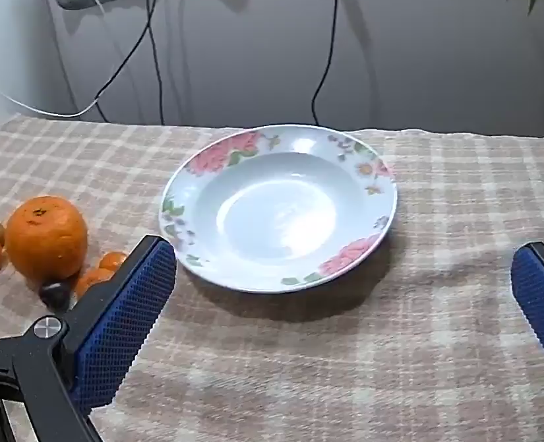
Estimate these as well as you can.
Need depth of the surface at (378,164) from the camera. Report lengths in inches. It's about 12.3 in away.
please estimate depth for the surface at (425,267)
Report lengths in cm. It's 27.2 cm away.
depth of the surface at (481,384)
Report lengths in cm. Maybe 20.2 cm.
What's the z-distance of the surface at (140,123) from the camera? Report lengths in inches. I'd estimate 26.6 in.
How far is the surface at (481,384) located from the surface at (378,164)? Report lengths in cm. Close to 18.7 cm.
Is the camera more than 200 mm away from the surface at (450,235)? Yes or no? yes
